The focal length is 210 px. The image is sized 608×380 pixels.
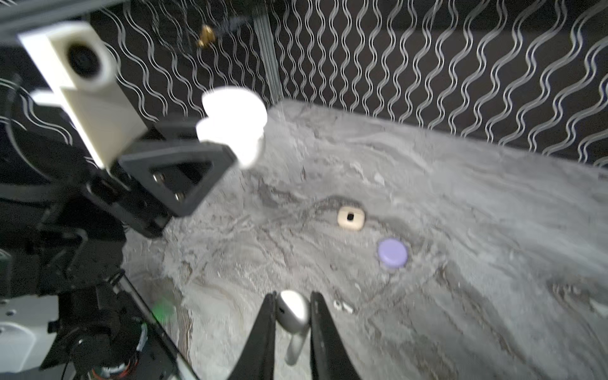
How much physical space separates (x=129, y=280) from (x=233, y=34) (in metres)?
0.68

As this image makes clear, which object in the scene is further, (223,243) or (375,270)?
(223,243)

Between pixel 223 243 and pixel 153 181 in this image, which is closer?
pixel 153 181

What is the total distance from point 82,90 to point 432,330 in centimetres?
46.3

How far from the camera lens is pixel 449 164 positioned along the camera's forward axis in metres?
0.50

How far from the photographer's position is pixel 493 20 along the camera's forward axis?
43.2cm

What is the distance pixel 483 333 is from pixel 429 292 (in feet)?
0.24

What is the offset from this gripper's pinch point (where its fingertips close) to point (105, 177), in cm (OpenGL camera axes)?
(-13.2, 5.5, -5.6)

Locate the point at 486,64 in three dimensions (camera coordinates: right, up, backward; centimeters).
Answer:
(43.4, 25.2, -47.6)

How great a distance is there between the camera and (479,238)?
387mm

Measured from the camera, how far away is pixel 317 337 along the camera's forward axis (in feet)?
0.23

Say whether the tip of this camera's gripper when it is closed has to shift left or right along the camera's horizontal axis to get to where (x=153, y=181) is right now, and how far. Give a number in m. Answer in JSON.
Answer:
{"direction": "left", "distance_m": 0.104}

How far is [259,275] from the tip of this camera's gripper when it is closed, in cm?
33.7

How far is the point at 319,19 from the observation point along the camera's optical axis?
628mm

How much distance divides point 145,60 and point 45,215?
45.0cm

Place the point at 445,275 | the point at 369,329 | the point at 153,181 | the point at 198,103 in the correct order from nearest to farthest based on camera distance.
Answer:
the point at 153,181, the point at 369,329, the point at 445,275, the point at 198,103

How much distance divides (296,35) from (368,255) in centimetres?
67.2

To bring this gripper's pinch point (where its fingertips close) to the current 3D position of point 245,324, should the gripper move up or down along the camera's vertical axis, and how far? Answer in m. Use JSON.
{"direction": "down", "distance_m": 0.169}

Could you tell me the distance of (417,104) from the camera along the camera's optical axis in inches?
23.95

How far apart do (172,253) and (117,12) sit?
1.581ft

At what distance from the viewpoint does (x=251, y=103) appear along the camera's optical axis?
0.15 m

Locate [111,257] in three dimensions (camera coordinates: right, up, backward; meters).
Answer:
(-0.198, -0.075, -0.233)

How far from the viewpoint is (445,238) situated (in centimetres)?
39.5

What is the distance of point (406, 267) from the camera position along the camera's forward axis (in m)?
0.38

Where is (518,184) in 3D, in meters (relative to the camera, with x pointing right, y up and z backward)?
(0.473, 0.000, -0.444)

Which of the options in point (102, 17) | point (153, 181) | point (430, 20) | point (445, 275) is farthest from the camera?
point (430, 20)

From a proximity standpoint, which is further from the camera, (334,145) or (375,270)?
(334,145)
